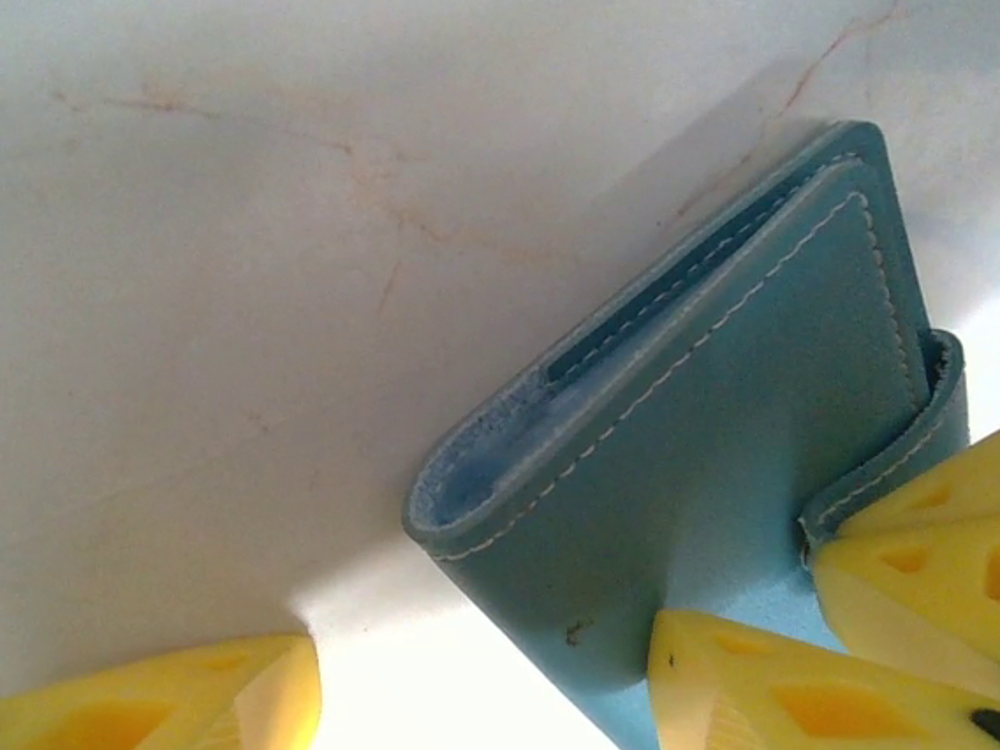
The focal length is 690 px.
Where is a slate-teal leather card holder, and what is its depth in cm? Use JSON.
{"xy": [766, 381], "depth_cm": 8.4}
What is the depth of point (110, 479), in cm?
7.2
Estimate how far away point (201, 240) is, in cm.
6.7
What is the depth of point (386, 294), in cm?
7.7
